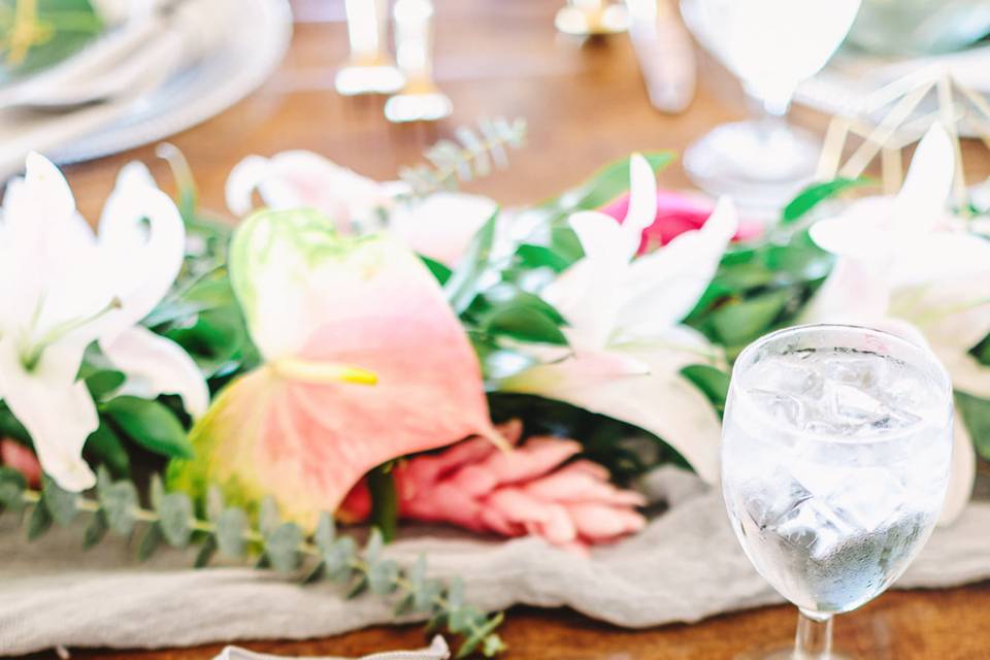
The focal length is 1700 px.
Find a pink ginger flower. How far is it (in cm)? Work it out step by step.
Location: (512, 491)
Opposite edges: (361, 483), (644, 503)
Span in the image = sqrt((644 - 361)^2 + (503 - 483)^2) = 284 px
Physical span: about 16.2 cm
Depth = focal length * physical span / span in the image = 1700 * 16.2 / 284 = 97.0 cm
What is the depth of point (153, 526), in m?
0.956
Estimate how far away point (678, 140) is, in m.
1.406
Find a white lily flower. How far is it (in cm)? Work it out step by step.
Location: (637, 325)
Opposite edges: (634, 158), (640, 427)
Span in the image = sqrt((640 - 634)^2 + (427 - 158)^2) = 269 px
Physical span: about 14.8 cm
Depth = focal length * physical span / span in the image = 1700 * 14.8 / 269 = 93.5 cm
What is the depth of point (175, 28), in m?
1.464
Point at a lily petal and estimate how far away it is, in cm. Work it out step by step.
Location: (140, 245)
Opposite edges: (136, 322), (142, 165)
Span in the image = sqrt((142 - 136)^2 + (322 - 165)^2) = 157 px
Physical span: about 8.3 cm
Depth = focal length * physical span / span in the image = 1700 * 8.3 / 157 = 89.9 cm
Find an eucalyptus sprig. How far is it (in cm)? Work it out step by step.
Location: (465, 156)
Opposite edges: (408, 185), (525, 125)
Span in the image = sqrt((525 - 408)^2 + (185 - 125)^2) = 131 px
Physical span: about 8.8 cm
Depth = focal length * physical span / span in the image = 1700 * 8.8 / 131 = 114.2 cm
